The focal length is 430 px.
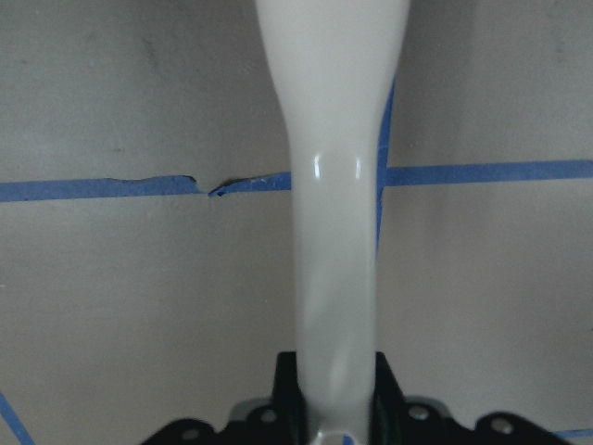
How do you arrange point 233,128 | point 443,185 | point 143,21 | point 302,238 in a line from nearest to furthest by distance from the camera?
1. point 302,238
2. point 143,21
3. point 233,128
4. point 443,185

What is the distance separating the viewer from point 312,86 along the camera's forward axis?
116 millimetres

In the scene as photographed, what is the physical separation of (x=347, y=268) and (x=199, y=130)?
0.099m

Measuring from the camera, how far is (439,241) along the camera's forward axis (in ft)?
0.744

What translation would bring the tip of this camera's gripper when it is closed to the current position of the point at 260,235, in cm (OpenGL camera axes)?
(-3.1, 5.1, -6.0)

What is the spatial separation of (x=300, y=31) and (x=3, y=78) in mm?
134

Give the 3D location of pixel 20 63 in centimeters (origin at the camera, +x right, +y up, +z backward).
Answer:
(-10.9, 6.3, -16.9)

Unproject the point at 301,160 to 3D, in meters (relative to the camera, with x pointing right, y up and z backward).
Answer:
(0.001, 0.018, -0.125)

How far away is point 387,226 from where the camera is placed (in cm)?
22.0

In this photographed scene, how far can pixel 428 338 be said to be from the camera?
0.889 ft

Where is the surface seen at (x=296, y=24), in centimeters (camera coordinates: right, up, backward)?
(0.0, 5.1, -11.1)

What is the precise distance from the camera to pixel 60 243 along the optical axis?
0.218 m

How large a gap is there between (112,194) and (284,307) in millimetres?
112

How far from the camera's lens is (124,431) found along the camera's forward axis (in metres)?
0.317

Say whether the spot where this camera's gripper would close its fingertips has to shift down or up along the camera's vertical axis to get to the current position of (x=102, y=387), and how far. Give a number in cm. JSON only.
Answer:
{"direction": "down", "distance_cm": 5.2}

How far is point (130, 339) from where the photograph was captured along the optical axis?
26.0 centimetres

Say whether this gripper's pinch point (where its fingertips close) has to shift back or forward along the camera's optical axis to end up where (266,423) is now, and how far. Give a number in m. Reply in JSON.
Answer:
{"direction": "back", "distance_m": 0.051}

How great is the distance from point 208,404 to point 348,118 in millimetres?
253

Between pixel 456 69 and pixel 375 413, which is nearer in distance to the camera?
pixel 375 413

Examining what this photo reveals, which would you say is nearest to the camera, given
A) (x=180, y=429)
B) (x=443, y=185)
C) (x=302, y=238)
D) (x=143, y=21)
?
(x=180, y=429)

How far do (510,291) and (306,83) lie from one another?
197 millimetres

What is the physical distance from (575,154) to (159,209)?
0.653 ft

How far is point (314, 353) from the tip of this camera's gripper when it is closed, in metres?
0.037

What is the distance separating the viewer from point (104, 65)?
0.170m

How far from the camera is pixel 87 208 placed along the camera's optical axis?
8.15 inches

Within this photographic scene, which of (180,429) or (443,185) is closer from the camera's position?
(180,429)
